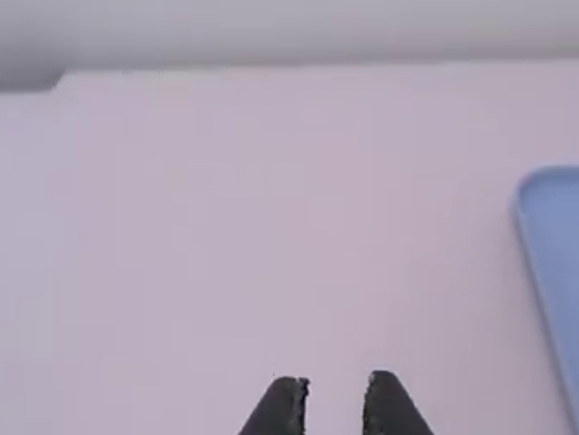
depth from camera for the spot at column 270, row 345
In meters, please. Just the number. -> 0.329
depth from camera for the spot at column 188, row 380
In meters, please. Just the number. -> 0.317
depth from camera for the spot at column 543, row 289
In meters, please. Just the number. -> 0.337
depth from camera for the spot at column 357, row 173
In meters, please. Just the number. -> 0.431
depth from camera for the spot at column 139, row 289
In meters, please. Just the number. -> 0.362
depth from camera for the spot at column 334, row 108
In meters, please. Just the number. -> 0.492
What's the camera's distance to the spot at column 400, row 147? In meters, please. Just the number. -> 0.451
Distance between the spot at column 334, row 108 and the spot at column 357, row 173 please
In meters, please. Just the number. -> 0.080
